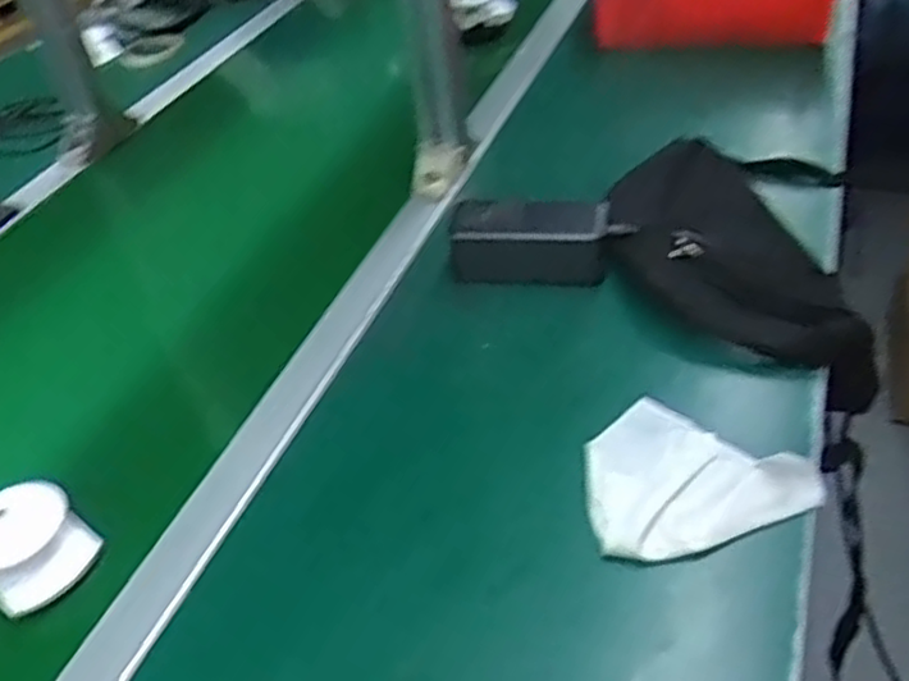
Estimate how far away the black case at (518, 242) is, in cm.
71.5
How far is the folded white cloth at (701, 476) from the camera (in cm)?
56.6
